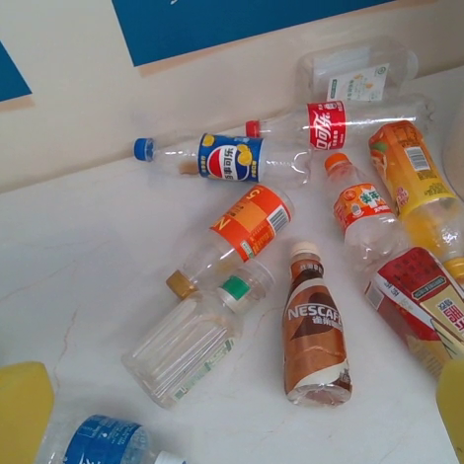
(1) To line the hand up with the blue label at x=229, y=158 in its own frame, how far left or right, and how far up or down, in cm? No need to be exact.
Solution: left 1cm, down 5cm
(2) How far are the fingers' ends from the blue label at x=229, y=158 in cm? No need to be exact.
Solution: 40cm
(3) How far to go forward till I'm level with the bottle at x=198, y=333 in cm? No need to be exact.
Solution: 22cm
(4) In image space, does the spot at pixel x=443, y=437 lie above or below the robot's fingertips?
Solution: below
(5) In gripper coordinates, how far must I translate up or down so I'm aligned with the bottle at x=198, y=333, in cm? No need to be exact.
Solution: down 17cm
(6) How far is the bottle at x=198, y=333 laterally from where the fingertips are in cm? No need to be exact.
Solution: left 4cm
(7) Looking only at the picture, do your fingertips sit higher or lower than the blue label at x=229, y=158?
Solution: lower
